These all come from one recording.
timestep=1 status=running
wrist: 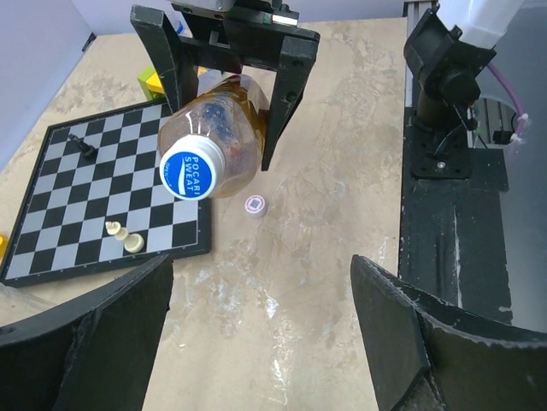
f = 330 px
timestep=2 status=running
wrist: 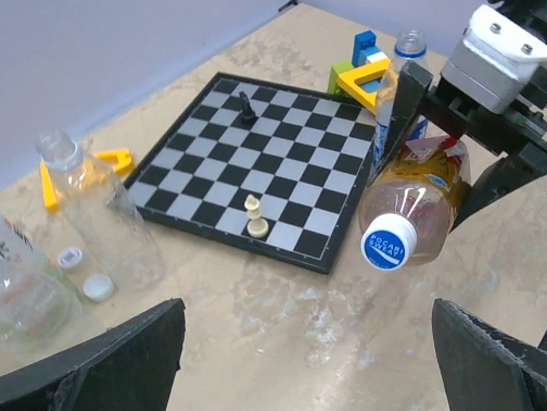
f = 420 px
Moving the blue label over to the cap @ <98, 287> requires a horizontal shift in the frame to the left.
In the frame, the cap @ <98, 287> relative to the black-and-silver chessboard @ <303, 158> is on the left.
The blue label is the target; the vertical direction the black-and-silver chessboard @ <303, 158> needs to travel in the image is down.
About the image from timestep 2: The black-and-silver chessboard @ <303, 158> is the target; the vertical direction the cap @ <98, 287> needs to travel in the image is up.
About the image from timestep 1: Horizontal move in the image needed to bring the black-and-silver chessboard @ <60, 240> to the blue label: right.
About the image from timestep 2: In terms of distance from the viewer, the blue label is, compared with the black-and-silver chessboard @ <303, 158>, closer.
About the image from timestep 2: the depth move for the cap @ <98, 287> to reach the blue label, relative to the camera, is closer
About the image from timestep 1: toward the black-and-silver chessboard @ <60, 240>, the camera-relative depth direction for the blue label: farther
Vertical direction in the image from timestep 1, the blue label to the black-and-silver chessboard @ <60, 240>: down.
